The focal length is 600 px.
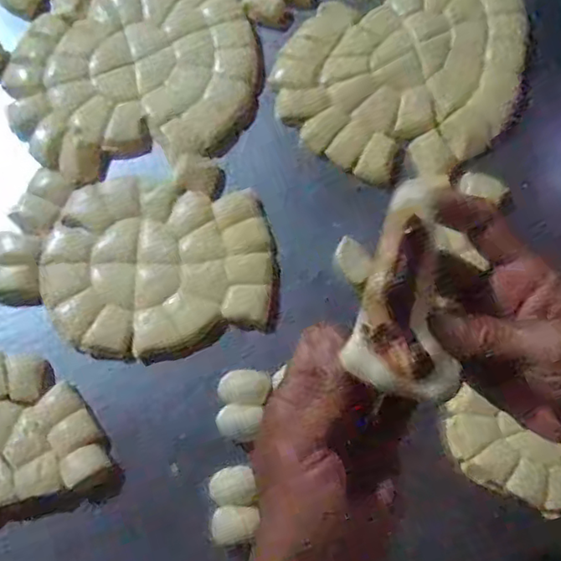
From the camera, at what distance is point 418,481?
60.5 cm

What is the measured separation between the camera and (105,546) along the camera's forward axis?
1.604ft

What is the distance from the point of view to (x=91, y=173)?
0.572 meters

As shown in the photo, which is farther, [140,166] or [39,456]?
[140,166]

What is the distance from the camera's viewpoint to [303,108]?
1.925ft

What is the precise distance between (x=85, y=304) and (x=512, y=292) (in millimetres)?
370

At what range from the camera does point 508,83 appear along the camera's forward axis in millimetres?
588

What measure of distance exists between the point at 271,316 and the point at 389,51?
0.282 m

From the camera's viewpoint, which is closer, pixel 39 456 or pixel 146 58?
pixel 39 456

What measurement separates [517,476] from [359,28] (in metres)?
0.440

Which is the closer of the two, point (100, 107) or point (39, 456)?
point (39, 456)

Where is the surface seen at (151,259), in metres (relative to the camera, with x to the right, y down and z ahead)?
(-0.117, -0.018, 0.548)

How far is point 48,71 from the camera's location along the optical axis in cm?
57.6

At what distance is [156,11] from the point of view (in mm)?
608

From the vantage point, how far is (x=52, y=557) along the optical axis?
488mm

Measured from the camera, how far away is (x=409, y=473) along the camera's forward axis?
0.606 meters

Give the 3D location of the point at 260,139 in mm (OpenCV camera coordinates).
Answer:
(-20, -135, 589)

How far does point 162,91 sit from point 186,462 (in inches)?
13.61

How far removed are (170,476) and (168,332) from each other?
0.412 feet

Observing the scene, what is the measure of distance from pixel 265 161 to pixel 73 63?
0.204 meters

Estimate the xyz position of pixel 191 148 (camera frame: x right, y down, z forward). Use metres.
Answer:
(-0.085, -0.124, 0.579)
